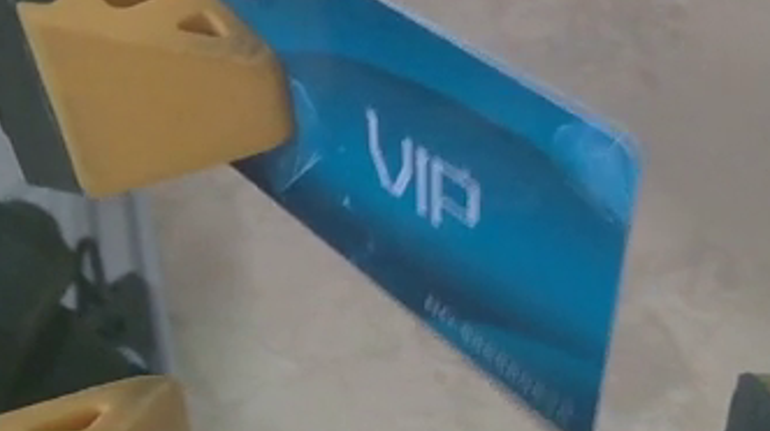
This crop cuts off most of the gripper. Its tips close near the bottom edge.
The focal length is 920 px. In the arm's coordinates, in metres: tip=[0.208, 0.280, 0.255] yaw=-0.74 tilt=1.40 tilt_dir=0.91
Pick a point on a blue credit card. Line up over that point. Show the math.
Blue credit card: at (478, 198)
Going straight down, the gripper lands: below the image
Offset right in the image ≈ 0.004 m
Offset up in the image ≈ 0.025 m
Image right, in the arm's axes = (cos(yaw), sin(yaw)) = (cos(-0.74), sin(-0.74)) = (0.738, -0.674)
Image up, in the arm's axes = (-sin(yaw), cos(yaw)) = (0.674, 0.738)
Move = offset right × image right + offset up × image up = 0.004 × (0.738, -0.674) + 0.025 × (0.674, 0.738) = (0.020, 0.016) m
Goal = tip + move = (0.208, 0.280) + (0.020, 0.016) = (0.228, 0.296) m
Length of the move = √(0.020² + 0.016²) = 0.026 m
Lined up to begin with (within 0.02 m)? 0.026 ≥ 0.02, so no
